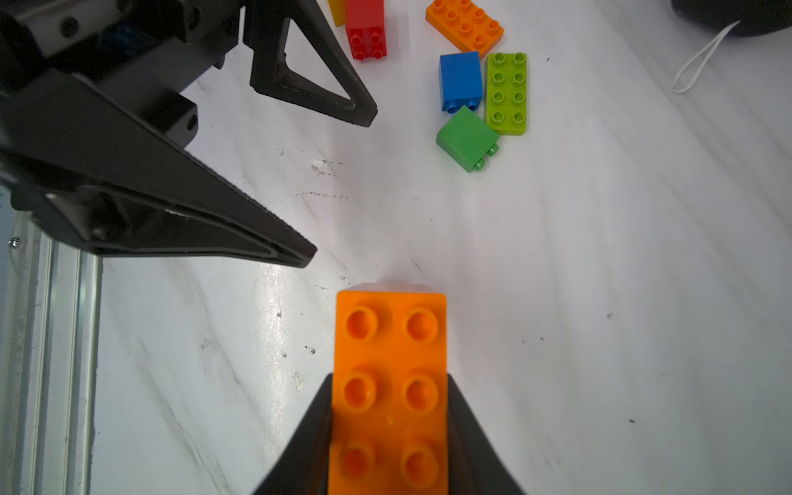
Is the blue brick @ (460, 79) small enough across to fit a 2cm opening? Answer yes or no.
=> No
What distance is there between the blue brick @ (460, 79) and the long orange studded plastic brick @ (390, 364)?
=> Looks like 22cm.
Which of these two is further from the camera: the loose red brick @ (366, 29), the long orange studded plastic brick @ (390, 364)?
=> The more distant is the loose red brick.
